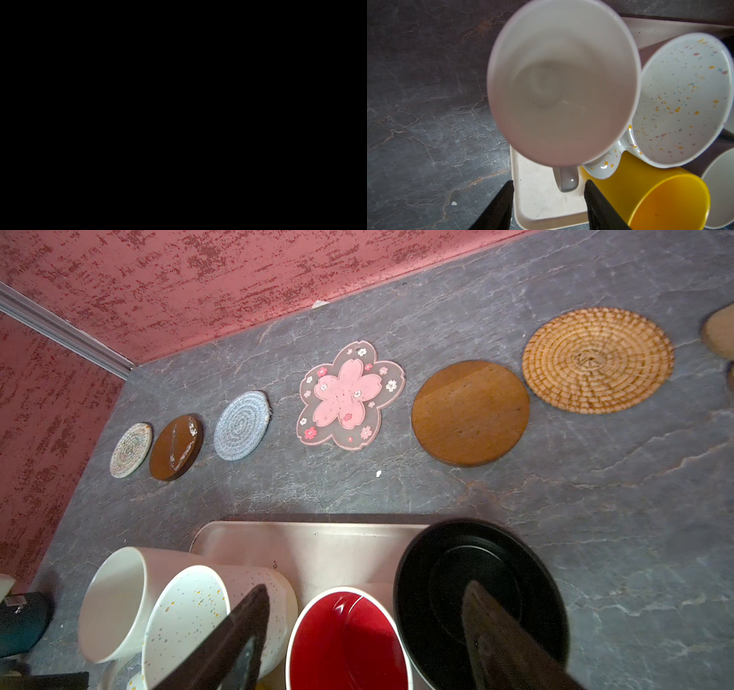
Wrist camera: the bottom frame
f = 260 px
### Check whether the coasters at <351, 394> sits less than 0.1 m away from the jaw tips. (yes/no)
No.

